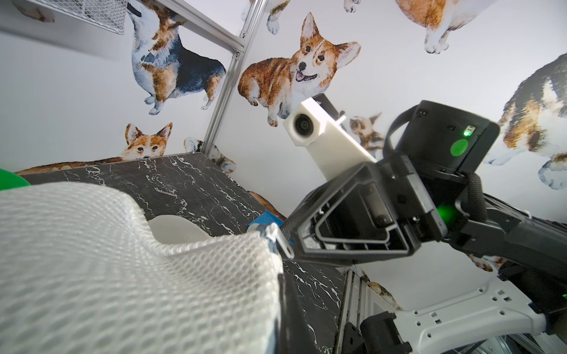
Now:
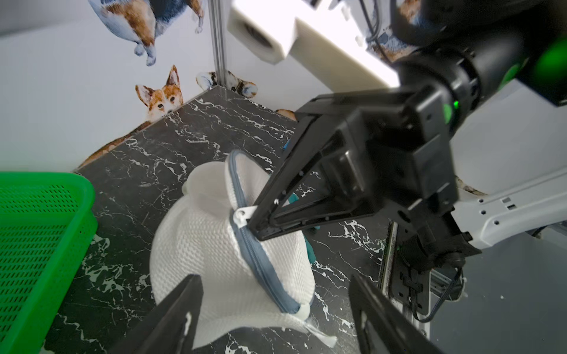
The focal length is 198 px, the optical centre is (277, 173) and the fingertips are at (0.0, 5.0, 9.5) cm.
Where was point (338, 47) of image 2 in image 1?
[353, 143]
